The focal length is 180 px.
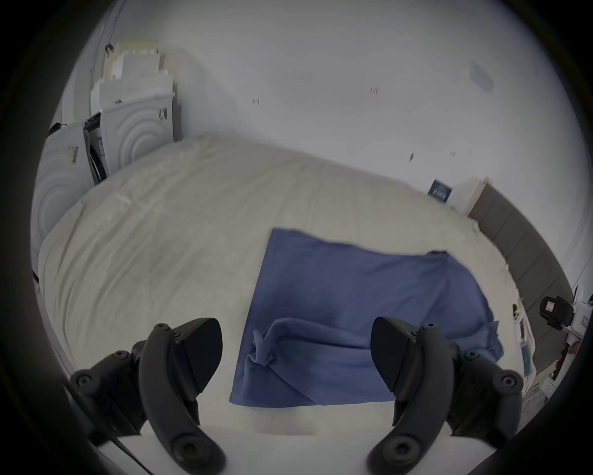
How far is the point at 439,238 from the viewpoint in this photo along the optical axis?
0.512 m

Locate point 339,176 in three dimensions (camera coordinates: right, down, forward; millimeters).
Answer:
(185, -267, 719)

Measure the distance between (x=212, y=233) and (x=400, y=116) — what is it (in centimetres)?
107.6

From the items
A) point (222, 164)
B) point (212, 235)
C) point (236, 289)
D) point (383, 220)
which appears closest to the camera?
point (236, 289)

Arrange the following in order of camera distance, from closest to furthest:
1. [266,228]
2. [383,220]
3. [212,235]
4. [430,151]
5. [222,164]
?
[212,235] → [266,228] → [383,220] → [222,164] → [430,151]

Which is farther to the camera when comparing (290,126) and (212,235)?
(290,126)

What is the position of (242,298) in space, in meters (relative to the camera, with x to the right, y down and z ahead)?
(-0.085, 0.095, 0.256)

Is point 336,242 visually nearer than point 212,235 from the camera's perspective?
No

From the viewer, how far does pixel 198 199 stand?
1.345 feet

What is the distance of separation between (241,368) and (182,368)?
0.580 feet

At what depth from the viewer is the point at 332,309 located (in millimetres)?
269

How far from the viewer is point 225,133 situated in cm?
97.9

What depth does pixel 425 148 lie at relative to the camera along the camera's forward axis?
77.5 centimetres

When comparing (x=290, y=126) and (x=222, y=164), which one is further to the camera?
(x=290, y=126)

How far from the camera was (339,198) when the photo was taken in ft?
1.810

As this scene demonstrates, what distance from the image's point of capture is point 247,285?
0.274 m

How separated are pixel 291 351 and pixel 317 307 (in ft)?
0.271

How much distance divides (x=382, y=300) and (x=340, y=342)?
124 millimetres

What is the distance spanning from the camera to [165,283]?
23.7 centimetres

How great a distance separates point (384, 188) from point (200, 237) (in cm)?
77.3

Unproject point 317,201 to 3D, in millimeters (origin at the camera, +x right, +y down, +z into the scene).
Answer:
(58, -106, 502)

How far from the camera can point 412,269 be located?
0.358 metres

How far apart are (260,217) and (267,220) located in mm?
19
